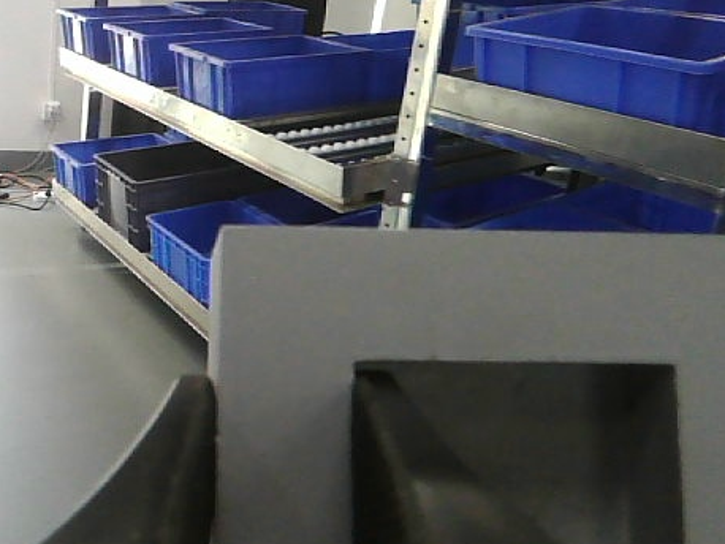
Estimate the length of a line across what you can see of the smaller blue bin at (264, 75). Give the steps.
Physical size ≈ 54.0 cm
Edges: (177, 83), (368, 67)
Size in the image = √((368 − 177)² + (83 − 67)²) = 192 px
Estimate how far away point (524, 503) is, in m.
0.133
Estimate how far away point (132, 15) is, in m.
2.872
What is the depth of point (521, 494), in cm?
13.0
